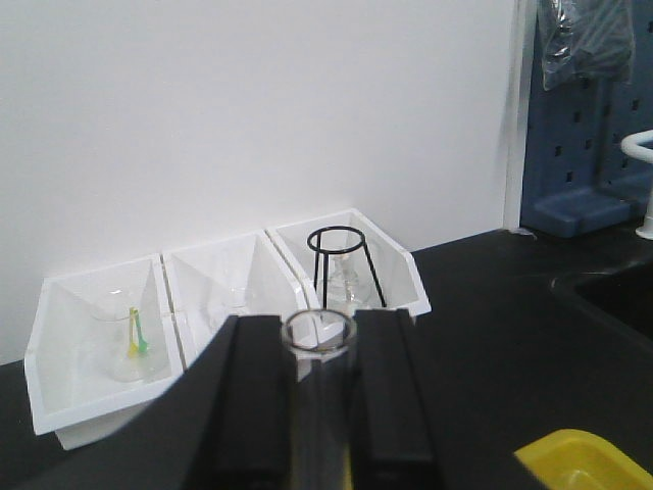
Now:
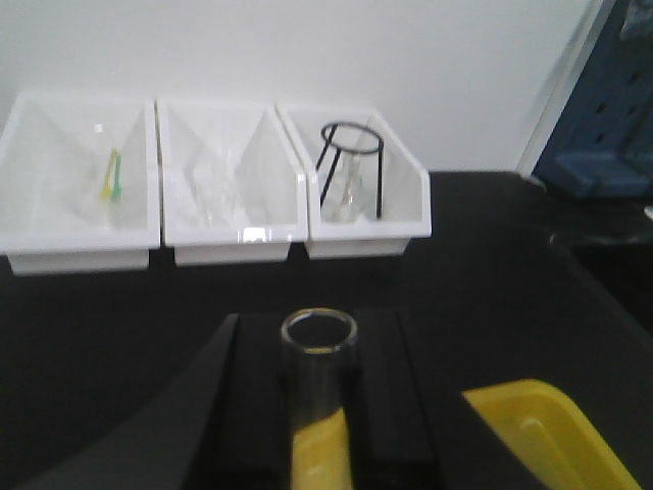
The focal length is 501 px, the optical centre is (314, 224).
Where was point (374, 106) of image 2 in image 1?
[353, 206]
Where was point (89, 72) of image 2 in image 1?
[99, 248]
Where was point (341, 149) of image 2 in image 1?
[328, 252]
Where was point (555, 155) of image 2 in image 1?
[533, 203]
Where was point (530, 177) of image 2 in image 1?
[518, 229]
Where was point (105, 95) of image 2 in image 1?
[117, 263]
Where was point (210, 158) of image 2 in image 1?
[219, 292]
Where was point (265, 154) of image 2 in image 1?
[266, 275]
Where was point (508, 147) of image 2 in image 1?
[488, 208]
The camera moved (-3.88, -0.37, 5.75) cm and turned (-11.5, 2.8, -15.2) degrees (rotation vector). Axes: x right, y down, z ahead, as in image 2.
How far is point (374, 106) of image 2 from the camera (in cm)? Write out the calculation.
Match in image 1: (353, 206)
Lens distortion: small
With the camera's turn undone = (353, 206) rotated by (11.5, -2.8, 15.2) degrees = (346, 113)
Disparity in x = 346 - 374 = -28 px
Pixels from centre = 346 - 314 = 32 px
Depth = (focal length * move right - pixels from centre * move ahead) / disparity = (501 * (-3.88) - 32 * 5.75) / (-28) = (-1943.88 - 184) / (-28) = -2127.88 / (-28) = 76.0 cm
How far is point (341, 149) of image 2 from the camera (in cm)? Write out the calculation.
Match in image 1: (328, 252)
Lens distortion: small
With the camera's turn undone = (328, 252) rotated by (11.5, -2.8, 15.2) degrees = (309, 152)
Disparity in x = 309 - 341 = -32 px
Pixels from centre = 309 - 314 = -5 px
Depth = (focal length * move right - pixels from centre * move ahead) / disparity = (501 * (-3.88) - (-5) * 5.75) / (-32) = (-1943.88 - (-28.75)) / (-32) = -1915.13 / (-32) = 59.8 cm
